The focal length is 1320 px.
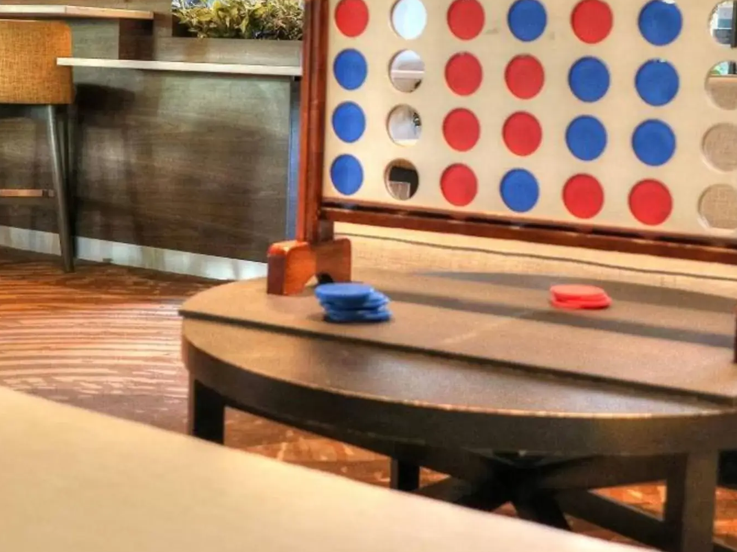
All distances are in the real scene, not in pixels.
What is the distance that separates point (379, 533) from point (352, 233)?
7.40 ft

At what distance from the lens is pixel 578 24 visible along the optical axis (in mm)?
1654

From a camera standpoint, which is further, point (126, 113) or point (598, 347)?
point (126, 113)

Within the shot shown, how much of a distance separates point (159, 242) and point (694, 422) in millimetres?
4212

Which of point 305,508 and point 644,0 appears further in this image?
point 644,0

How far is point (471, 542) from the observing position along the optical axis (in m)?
0.95

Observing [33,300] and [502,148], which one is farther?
[33,300]

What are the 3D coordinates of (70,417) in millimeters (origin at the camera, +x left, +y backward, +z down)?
(276, -1233, 131)

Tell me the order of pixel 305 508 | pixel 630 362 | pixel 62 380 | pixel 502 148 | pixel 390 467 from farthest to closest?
1. pixel 62 380
2. pixel 390 467
3. pixel 502 148
4. pixel 630 362
5. pixel 305 508

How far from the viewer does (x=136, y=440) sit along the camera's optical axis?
3.82 feet

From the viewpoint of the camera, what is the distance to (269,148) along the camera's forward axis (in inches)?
195

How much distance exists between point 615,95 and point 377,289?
424mm

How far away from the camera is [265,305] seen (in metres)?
1.73

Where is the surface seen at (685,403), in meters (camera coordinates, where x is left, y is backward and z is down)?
(-0.32, -1.33, 0.13)

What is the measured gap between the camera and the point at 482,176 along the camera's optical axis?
176cm

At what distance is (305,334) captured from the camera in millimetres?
1583

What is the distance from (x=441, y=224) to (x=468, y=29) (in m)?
0.27

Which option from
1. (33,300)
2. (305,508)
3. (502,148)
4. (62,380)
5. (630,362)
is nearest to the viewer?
(305,508)

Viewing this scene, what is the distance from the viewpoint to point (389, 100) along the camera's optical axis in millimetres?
1806

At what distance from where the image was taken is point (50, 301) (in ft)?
15.4

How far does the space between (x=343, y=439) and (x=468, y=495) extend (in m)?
0.48

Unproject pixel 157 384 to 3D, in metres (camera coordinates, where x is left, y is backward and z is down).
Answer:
(0.57, -3.57, 0.29)

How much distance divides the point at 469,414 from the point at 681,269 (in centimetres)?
161
